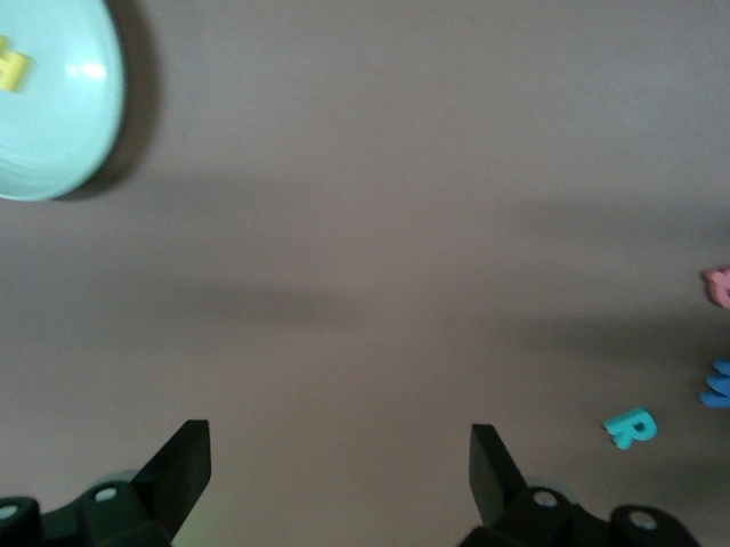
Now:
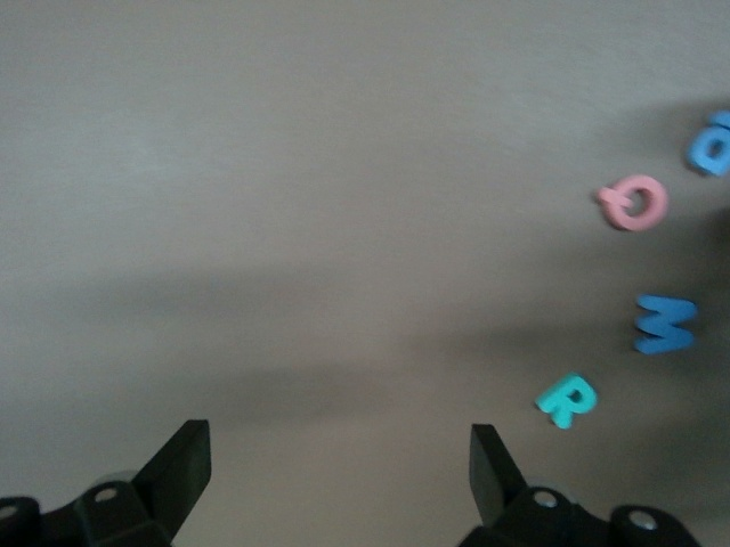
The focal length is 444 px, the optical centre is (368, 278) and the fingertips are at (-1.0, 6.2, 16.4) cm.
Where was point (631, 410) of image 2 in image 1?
[682, 446]
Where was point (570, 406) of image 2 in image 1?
[633, 433]
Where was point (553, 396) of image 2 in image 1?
[621, 423]
